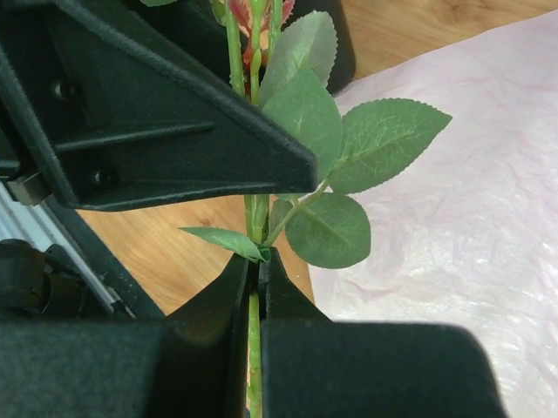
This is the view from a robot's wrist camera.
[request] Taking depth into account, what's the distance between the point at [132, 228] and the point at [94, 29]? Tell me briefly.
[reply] Somewhere around 0.456 meters.
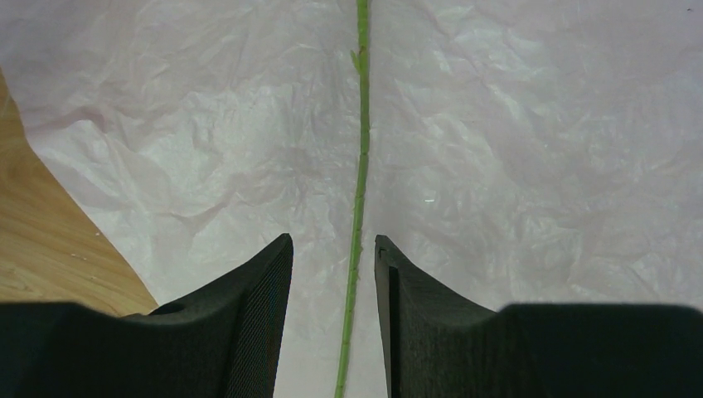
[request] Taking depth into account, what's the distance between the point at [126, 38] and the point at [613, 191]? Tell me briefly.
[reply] Somewhere around 0.333 meters.
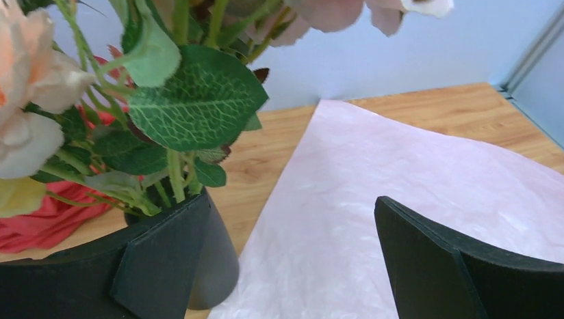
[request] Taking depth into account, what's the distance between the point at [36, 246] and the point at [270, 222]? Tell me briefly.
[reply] Somewhere around 0.342 meters.
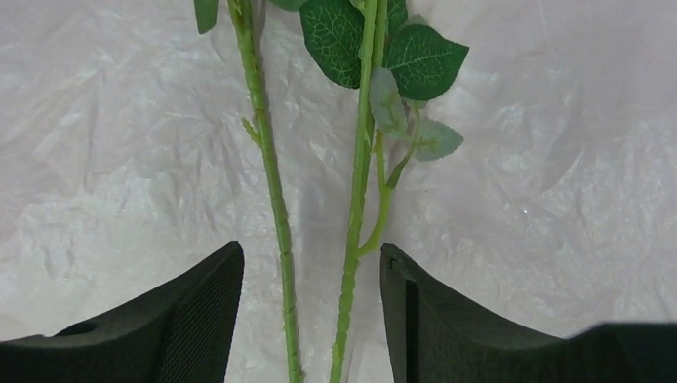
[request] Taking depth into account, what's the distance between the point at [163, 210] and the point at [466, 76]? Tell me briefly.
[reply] Somewhere around 0.152 meters.
